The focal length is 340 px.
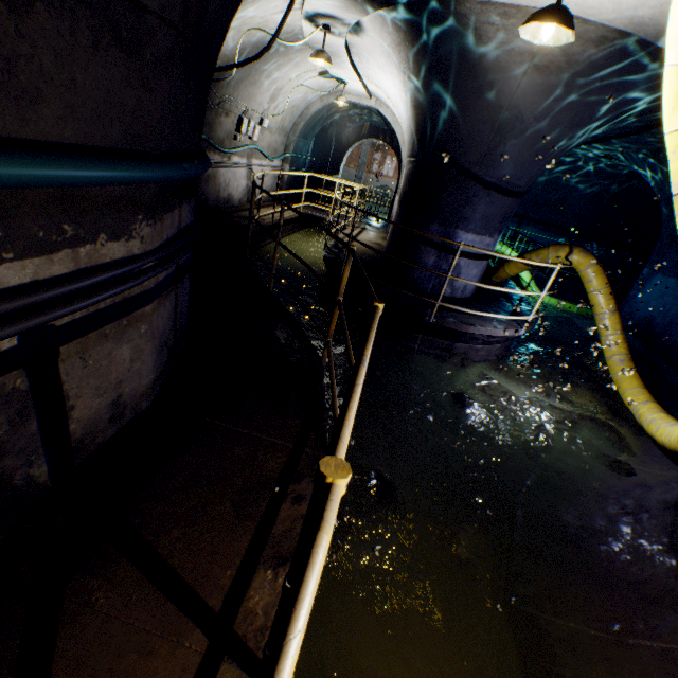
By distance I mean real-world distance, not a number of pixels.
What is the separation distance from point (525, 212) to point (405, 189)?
890cm

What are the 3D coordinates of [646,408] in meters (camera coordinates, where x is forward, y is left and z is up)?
(5.48, -4.97, -1.12)

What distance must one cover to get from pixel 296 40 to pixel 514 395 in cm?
813

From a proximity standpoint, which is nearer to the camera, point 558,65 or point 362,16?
point 558,65

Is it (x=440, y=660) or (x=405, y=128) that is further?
(x=405, y=128)

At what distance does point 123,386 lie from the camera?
2.16m

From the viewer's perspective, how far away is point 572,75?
4375 mm

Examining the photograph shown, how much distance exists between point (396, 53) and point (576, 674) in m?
7.58

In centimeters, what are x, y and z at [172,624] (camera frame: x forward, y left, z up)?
(146, 72, -123)

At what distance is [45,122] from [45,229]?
39cm

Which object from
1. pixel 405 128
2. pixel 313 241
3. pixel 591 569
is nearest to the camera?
pixel 591 569

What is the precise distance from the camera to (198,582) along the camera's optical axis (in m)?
1.62

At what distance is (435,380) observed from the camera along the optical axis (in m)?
5.61

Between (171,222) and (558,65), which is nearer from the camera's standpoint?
(171,222)

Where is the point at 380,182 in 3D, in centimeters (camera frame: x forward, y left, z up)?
(3189, -394, 1470)

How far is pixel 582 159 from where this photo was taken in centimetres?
1110

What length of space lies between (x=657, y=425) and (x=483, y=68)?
5610 mm

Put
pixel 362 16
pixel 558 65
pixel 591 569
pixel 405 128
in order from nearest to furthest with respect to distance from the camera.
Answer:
pixel 591 569
pixel 558 65
pixel 362 16
pixel 405 128

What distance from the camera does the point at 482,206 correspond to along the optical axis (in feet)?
19.9

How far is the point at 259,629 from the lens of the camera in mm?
1519

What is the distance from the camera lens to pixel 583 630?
2641 mm

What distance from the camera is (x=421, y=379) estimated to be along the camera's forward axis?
5.53m

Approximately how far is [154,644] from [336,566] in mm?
1696
